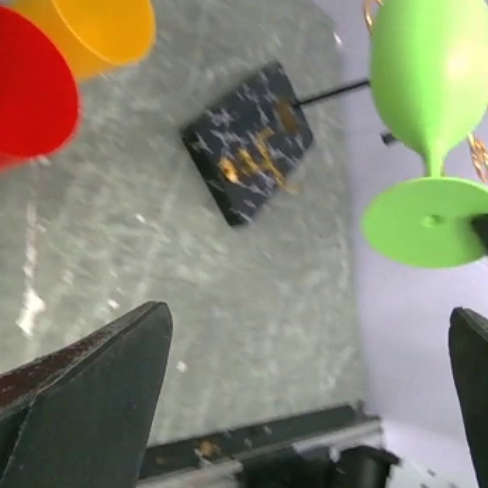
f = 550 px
Input: Am I, at my fingertips, closer than 0.2 m to the yellow cup?
A: No
B: Yes
Output: A
